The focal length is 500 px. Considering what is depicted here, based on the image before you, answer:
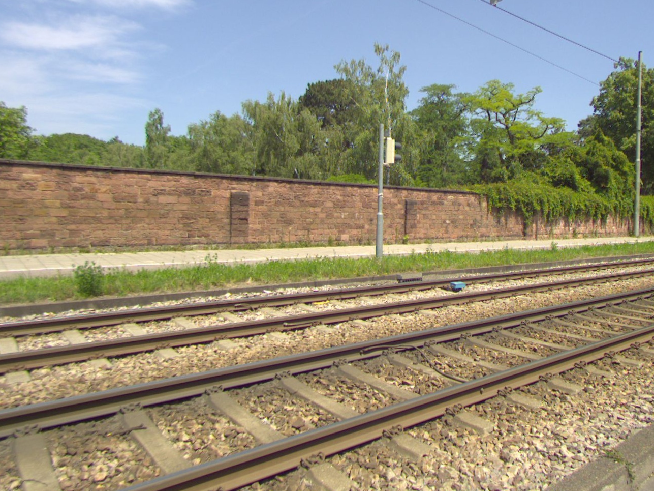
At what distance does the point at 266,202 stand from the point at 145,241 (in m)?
3.58

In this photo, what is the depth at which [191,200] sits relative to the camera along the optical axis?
1424cm

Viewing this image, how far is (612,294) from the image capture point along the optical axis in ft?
27.7

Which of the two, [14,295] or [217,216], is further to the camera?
[217,216]

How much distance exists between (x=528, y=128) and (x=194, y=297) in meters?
41.8

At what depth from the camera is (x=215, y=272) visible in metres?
9.12

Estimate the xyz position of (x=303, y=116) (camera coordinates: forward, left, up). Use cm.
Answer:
(4665, 216, 1147)

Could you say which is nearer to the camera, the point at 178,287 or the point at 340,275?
the point at 178,287

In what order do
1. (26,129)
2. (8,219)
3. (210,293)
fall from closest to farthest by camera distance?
1. (210,293)
2. (8,219)
3. (26,129)

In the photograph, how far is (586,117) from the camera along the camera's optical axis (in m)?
73.6

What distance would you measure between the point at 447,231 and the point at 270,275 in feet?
40.5

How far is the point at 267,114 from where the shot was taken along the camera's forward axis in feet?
158

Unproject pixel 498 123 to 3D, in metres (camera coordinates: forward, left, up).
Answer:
(45.70, -16.11, 10.97)

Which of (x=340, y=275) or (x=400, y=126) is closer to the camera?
(x=340, y=275)

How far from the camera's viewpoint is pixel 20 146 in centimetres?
6818

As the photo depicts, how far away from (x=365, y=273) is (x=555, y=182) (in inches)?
822

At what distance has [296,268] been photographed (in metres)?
9.91

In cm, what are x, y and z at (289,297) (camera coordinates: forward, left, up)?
(834, 59, -80)

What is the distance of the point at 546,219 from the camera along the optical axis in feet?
79.8

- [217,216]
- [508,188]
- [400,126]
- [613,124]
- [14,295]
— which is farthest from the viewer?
[613,124]

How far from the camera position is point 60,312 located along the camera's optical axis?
7225mm

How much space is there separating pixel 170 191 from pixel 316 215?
4671 millimetres

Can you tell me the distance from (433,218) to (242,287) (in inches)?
488
